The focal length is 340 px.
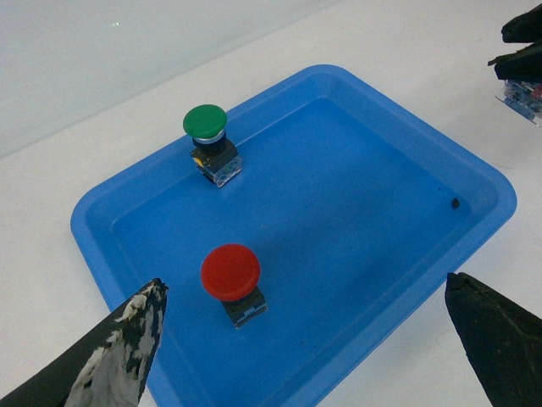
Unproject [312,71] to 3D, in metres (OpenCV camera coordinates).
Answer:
(0.039, -0.160, 0.386)

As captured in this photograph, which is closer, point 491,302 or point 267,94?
point 491,302

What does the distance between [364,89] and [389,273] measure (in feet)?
0.661

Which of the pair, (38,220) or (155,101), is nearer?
(38,220)

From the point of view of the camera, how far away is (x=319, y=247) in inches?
11.88

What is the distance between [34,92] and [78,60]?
0.063m

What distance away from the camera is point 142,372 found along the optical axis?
0.285 ft

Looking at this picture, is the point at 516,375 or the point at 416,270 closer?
the point at 516,375

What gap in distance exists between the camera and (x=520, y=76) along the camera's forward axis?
189 millimetres

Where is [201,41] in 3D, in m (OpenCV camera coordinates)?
(-0.106, -0.236, 0.469)

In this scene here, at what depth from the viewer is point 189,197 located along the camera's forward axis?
0.337m

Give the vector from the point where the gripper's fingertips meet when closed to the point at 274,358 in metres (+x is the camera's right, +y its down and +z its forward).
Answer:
(-0.012, 0.087, 0.155)

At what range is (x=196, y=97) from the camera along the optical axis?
0.423 metres

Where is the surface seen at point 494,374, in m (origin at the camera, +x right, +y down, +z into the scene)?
(0.053, 0.040, 0.083)

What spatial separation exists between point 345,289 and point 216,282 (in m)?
0.117

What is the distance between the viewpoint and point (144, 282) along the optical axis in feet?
0.962

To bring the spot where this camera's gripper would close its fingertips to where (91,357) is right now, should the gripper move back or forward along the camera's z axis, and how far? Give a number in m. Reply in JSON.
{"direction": "back", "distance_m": 0.032}

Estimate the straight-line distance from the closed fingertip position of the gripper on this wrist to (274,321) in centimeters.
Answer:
18.1

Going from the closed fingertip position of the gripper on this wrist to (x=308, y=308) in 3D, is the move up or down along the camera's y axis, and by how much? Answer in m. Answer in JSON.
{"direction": "down", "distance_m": 0.055}

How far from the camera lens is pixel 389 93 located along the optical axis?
0.405 m

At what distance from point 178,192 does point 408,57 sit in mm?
341

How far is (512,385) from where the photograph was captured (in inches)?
3.05

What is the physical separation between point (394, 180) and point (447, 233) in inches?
2.80

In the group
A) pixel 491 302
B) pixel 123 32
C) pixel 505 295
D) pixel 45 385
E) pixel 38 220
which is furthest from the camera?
pixel 123 32

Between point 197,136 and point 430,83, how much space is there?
0.980ft

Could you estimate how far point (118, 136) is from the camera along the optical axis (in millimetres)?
393

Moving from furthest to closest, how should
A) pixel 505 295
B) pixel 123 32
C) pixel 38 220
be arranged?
pixel 123 32 → pixel 38 220 → pixel 505 295
